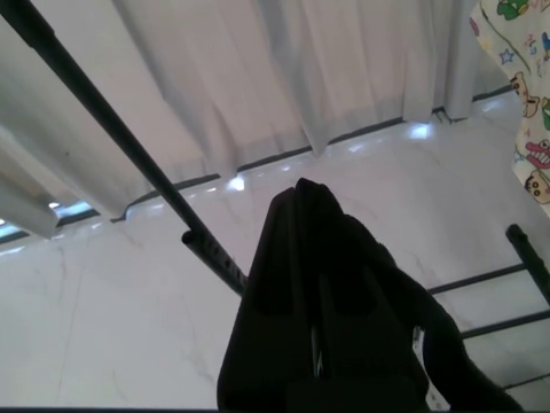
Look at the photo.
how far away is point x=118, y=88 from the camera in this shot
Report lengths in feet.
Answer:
About 4.0 feet.
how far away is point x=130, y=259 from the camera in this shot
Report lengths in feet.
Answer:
About 5.0 feet.
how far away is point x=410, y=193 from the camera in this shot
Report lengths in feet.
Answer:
About 4.4 feet.
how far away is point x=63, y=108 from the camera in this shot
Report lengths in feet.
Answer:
About 4.1 feet.
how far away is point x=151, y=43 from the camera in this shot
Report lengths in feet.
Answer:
About 3.7 feet.
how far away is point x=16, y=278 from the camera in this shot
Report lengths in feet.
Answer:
About 5.3 feet.
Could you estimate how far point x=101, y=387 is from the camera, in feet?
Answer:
About 4.1 feet.
